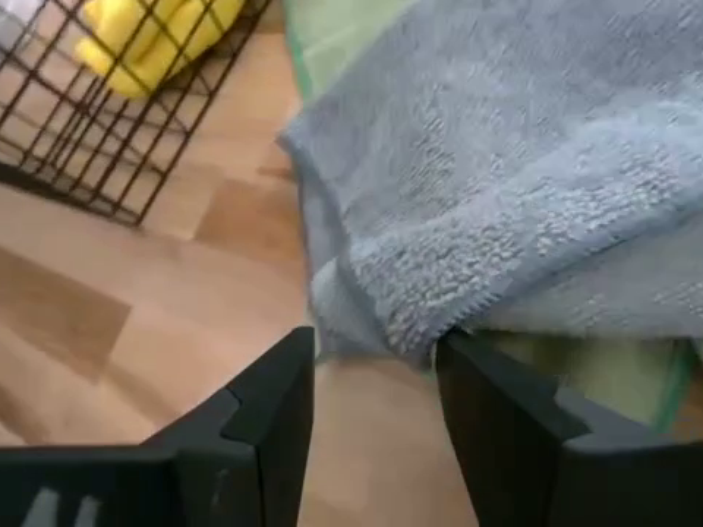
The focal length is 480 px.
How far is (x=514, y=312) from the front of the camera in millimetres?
123

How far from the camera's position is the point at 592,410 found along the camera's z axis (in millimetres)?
68

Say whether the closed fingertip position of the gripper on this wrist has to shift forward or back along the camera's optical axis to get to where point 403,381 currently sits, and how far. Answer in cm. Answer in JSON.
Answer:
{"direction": "forward", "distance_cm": 7.4}

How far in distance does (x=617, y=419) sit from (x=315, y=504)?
142 millimetres

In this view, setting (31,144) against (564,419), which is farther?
(31,144)

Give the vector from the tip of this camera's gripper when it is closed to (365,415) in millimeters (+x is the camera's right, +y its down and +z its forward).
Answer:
(-1, 40, 75)

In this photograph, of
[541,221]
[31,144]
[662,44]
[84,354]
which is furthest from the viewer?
[31,144]

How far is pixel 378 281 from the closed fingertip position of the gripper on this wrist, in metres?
0.020

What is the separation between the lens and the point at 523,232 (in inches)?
4.56

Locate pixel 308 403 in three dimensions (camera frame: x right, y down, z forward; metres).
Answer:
(-0.008, 0.027, 0.090)

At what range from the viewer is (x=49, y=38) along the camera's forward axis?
40.0 cm

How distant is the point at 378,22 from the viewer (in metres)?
0.250

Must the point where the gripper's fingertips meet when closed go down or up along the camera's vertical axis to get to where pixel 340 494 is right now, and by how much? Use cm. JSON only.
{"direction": "down", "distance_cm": 6.7}

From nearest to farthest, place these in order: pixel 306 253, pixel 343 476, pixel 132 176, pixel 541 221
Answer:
1. pixel 541 221
2. pixel 343 476
3. pixel 306 253
4. pixel 132 176

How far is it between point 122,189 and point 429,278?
24.1 centimetres

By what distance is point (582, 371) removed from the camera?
0.161 metres

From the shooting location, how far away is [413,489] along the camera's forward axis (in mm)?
168

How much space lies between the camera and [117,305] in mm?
256

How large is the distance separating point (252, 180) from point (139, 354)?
0.107 meters

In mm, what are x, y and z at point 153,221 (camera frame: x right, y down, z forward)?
(-115, -24, 268)

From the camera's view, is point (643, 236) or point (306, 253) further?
point (306, 253)

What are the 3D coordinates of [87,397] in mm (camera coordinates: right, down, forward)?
(-138, 70, 241)

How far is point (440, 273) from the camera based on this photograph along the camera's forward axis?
116 millimetres

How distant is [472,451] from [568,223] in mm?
60

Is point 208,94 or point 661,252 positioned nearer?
point 661,252

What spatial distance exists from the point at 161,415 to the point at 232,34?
0.235 metres

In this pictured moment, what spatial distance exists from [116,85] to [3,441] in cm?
21.6
